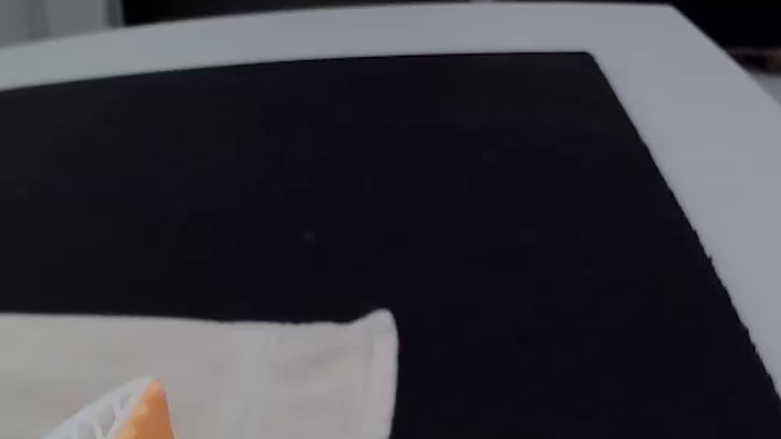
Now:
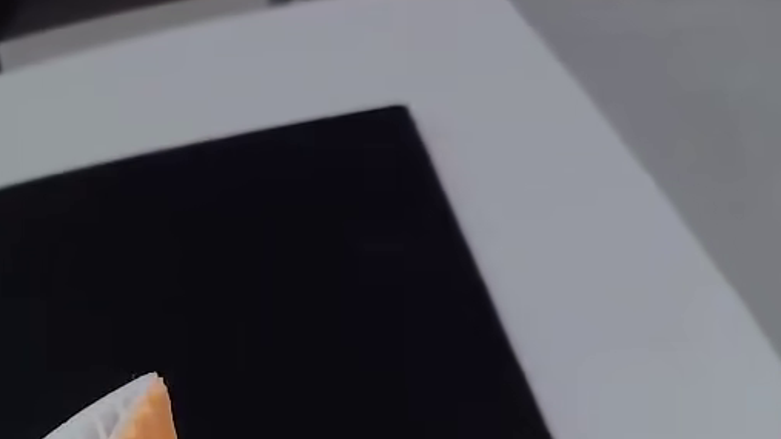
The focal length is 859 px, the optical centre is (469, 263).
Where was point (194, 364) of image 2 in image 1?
[379, 157]
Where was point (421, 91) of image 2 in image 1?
[605, 53]
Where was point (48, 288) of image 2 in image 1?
[247, 113]
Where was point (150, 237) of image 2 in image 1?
[352, 94]
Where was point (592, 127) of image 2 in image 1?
[751, 88]
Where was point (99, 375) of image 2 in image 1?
[284, 157]
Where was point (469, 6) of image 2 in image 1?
[651, 19]
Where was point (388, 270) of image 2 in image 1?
[566, 127]
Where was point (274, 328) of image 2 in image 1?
[458, 145]
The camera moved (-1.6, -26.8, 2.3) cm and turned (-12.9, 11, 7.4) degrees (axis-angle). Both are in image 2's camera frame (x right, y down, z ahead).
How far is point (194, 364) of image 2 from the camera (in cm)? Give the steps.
Match in image 1: (379, 157)
Lens distortion: too large to triangulate
Depth by eye: about 55.3 cm
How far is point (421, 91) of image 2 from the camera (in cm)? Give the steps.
Match in image 1: (605, 53)
Lens distortion: too large to triangulate
Depth by eye: about 81.4 cm
